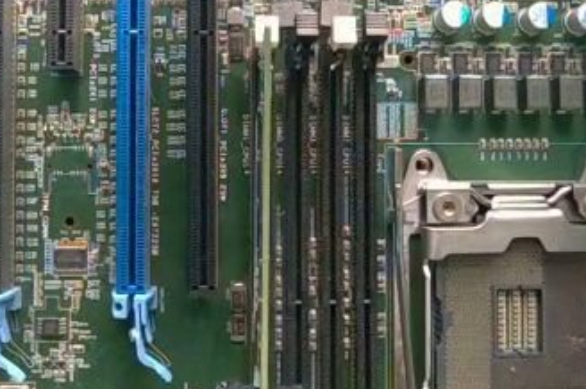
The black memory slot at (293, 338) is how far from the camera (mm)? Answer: 213 mm
